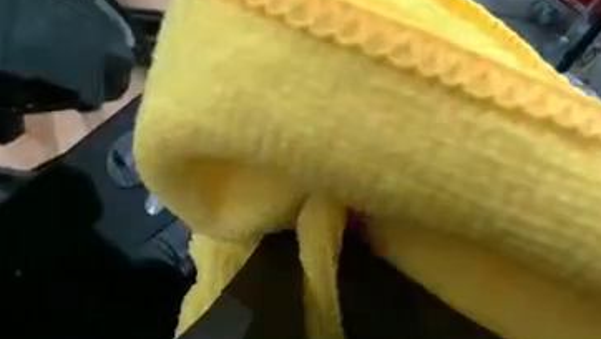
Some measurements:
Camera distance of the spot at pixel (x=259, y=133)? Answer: 7.8 centimetres
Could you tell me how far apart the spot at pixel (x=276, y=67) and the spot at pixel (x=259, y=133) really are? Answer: 1.0 centimetres
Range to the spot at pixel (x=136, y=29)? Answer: 50.6 centimetres
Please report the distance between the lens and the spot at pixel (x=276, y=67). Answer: 7.6 centimetres
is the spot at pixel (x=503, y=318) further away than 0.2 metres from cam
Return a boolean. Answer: False
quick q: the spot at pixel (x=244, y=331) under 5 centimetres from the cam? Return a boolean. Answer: False
